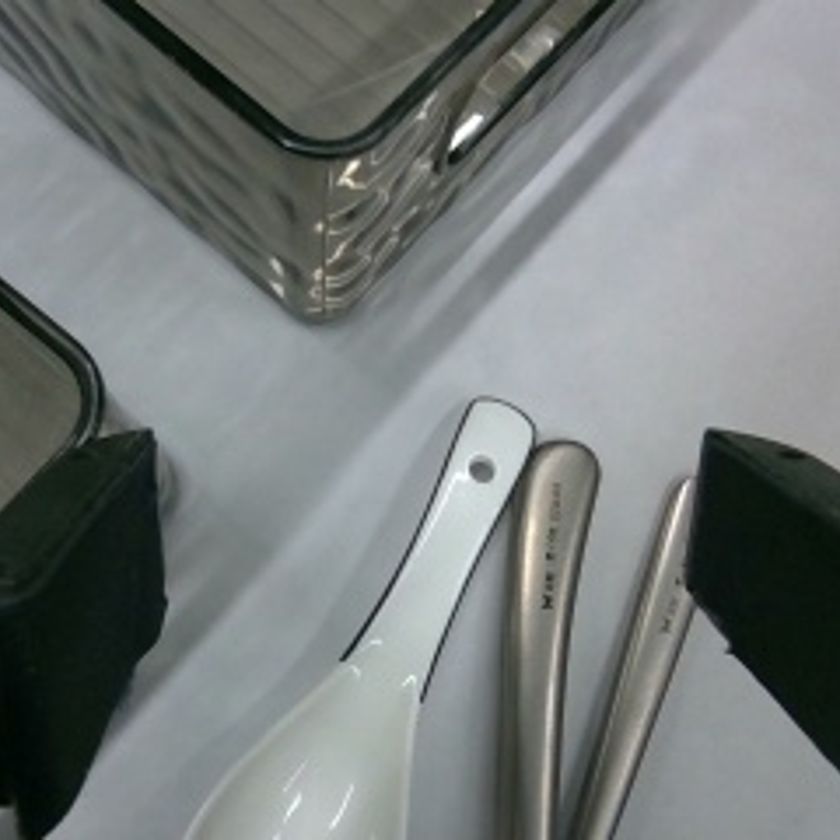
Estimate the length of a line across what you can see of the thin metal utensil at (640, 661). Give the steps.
Real size ≈ 1.3 cm
Edge pixels: (617, 654), (670, 671)
Apparent size = √((670 - 617)² + (671 - 654)²) = 56 px
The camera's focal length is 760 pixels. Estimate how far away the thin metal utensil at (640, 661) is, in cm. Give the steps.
Depth = focal length × real size / apparent size = 760 × 1.3 / 56 = 17.6 cm
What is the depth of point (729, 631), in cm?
9.2
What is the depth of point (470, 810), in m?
0.162
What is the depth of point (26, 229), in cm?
18.6
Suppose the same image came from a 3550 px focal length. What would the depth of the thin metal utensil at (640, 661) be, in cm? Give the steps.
Depth = focal length × real size / apparent size = 3550 × 1.3 / 56 = 82.4 cm
